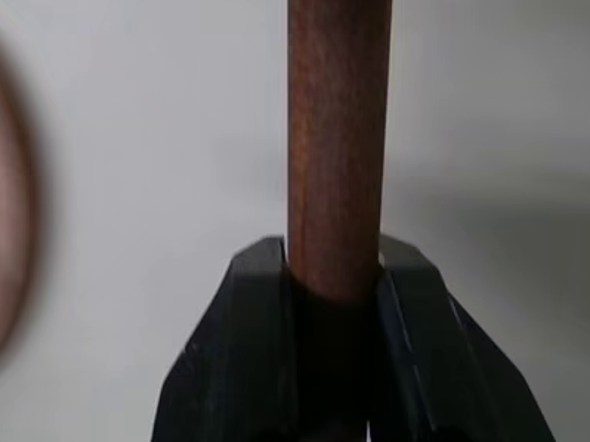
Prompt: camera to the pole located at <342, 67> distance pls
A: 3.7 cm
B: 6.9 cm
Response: B

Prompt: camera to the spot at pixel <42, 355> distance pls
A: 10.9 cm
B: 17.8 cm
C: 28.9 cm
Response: B

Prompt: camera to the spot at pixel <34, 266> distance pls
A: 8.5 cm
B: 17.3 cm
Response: B

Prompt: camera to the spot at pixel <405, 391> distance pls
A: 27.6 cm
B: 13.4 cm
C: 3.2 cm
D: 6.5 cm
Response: D

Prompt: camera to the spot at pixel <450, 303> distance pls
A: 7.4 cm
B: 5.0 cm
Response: A

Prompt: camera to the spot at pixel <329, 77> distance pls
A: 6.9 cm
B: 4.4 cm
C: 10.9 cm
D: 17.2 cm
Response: A

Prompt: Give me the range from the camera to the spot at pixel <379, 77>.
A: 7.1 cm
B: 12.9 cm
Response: A

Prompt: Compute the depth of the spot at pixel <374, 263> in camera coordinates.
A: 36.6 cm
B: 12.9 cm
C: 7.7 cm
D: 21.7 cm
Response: C

